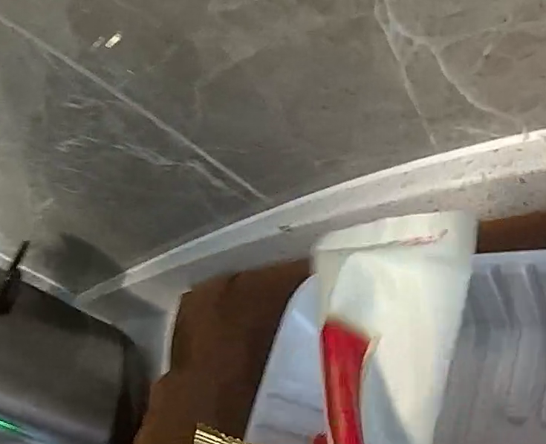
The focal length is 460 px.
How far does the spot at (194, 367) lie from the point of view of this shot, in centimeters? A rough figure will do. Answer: The camera is 29 centimeters from the spot at (194, 367).
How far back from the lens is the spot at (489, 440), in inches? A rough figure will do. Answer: Somewhere near 5 inches.
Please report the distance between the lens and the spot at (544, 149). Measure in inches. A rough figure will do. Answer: 5 inches from the camera.
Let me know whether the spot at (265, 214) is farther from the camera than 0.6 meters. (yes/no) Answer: No.
